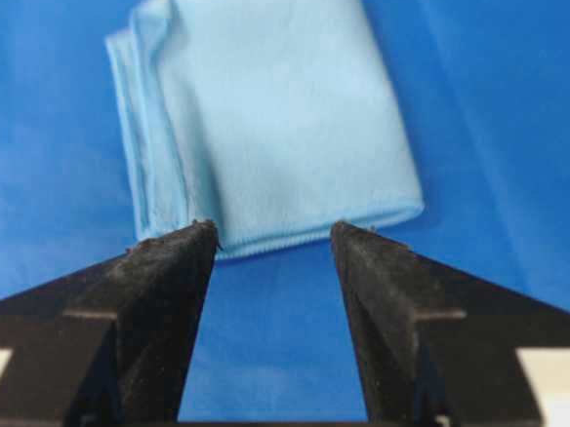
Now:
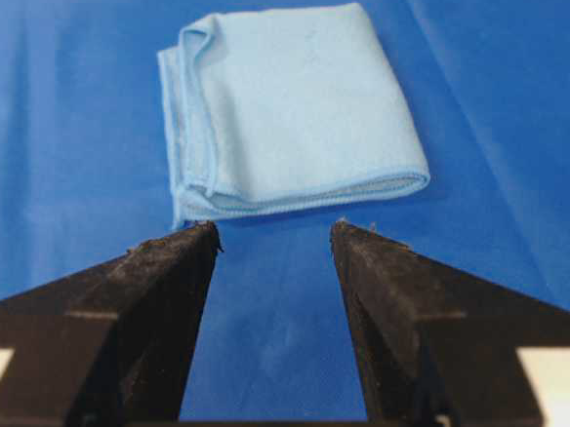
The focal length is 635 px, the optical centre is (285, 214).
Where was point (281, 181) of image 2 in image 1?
[259, 216]
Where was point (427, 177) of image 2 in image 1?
[420, 208]
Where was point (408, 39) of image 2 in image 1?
[398, 8]
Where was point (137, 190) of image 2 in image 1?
[97, 224]
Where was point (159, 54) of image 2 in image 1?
[109, 43]
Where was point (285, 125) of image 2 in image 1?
[261, 141]
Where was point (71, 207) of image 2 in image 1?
[25, 248]
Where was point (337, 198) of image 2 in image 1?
[321, 232]
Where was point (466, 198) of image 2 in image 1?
[461, 223]
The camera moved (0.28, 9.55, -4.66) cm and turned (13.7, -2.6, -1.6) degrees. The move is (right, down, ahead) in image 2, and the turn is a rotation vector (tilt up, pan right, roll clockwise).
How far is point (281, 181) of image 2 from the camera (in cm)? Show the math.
In image 1: (259, 216)
Lens distortion: small
Without the rotation = (259, 216) rotated by (-13.7, 2.6, 1.6) degrees = (285, 371)
Shift in y = 371 - 181 = 190 px
Pixels from centre = 371 - 214 = 157 px
Depth = (focal length * move down - pixels from centre * move ahead) / shift = (635 * 9.55 - 157 * (-4.66)) / 190 = (6064.25 - (-731.62)) / 190 = 6795.87 / 190 = 35.8 cm
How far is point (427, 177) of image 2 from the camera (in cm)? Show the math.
In image 1: (420, 208)
Lens distortion: small
Without the rotation = (420, 208) rotated by (-13.7, 2.6, 1.6) degrees = (453, 368)
Shift in y = 368 - 177 = 191 px
Pixels from centre = 368 - 214 = 154 px
Depth = (focal length * move down - pixels from centre * move ahead) / shift = (635 * 9.55 - 154 * (-4.66)) / 191 = (6064.25 - (-717.64)) / 191 = 6781.89 / 191 = 35.5 cm
